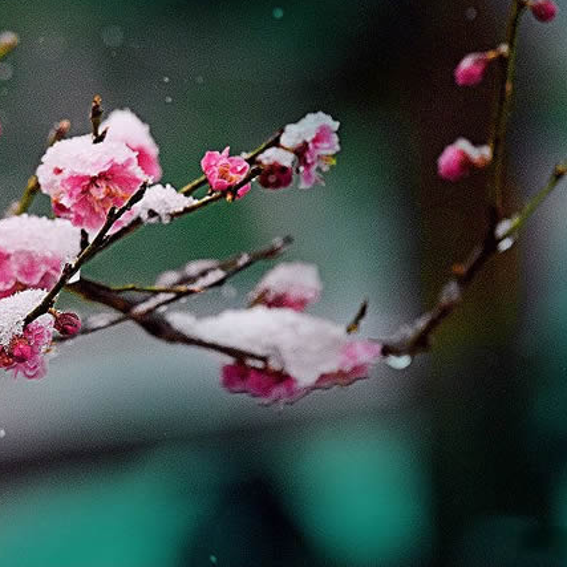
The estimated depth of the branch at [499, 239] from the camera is 0.372 meters.
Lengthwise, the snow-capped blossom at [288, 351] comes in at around 0.048 meters.
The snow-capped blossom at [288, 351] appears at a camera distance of 0.363 meters.
